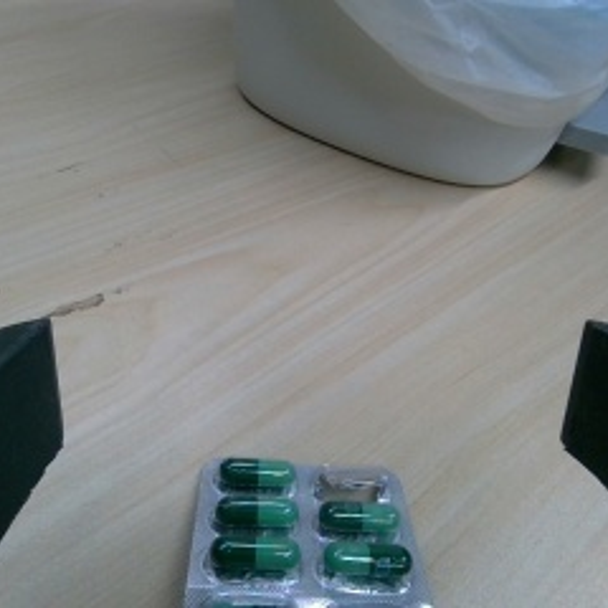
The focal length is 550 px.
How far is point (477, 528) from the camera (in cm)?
15.7
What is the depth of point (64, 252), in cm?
21.4
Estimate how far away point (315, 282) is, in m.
0.217
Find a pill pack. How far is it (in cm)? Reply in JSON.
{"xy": [302, 525], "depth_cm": 14.5}
